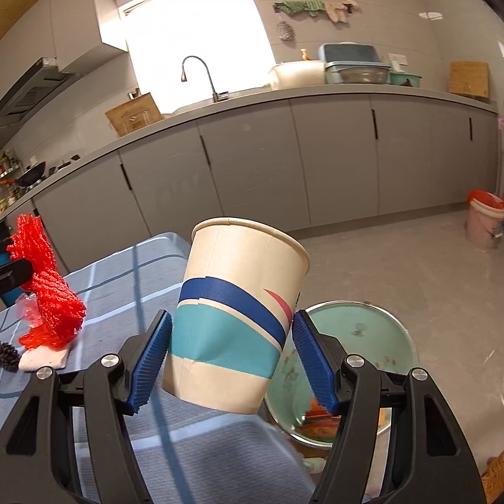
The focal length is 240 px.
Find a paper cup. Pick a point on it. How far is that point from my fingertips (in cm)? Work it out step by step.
Where the fingertips would meet: pixel (232, 321), depth ≈ 12.9 cm
Paper cup: pixel (245, 271), depth ≈ 10.3 cm
Ahead = object depth - fingertip depth = 10.3 - 12.9 = -2.6 cm
Right of the fingertips ≈ 0.6 cm
Down from the fingertips ≈ -2.9 cm
Straight-line distance = √(ahead² + right² + down²) = √((-2.6)² + 0.6² + (-2.9)²) = 3.9 cm
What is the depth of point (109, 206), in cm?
118.6
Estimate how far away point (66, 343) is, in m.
0.263
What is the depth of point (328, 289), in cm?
91.1
